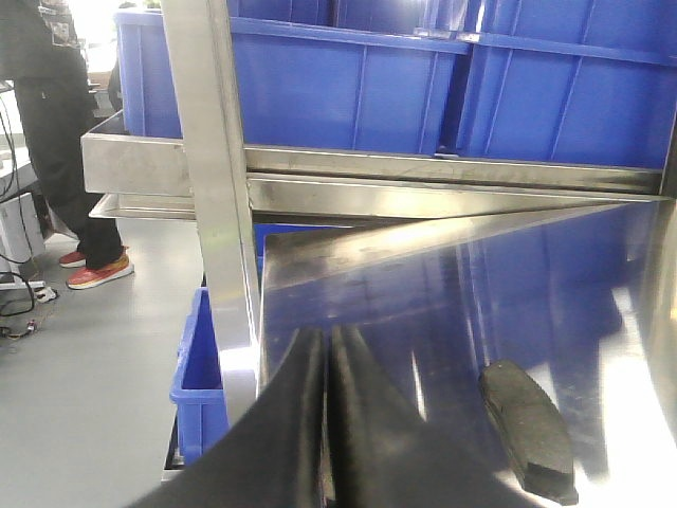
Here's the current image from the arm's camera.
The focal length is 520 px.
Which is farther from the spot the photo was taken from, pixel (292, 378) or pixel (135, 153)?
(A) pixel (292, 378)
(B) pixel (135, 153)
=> (B)
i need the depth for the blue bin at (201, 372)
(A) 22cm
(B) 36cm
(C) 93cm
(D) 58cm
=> (C)
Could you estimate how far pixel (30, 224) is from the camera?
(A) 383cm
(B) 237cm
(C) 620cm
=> (B)
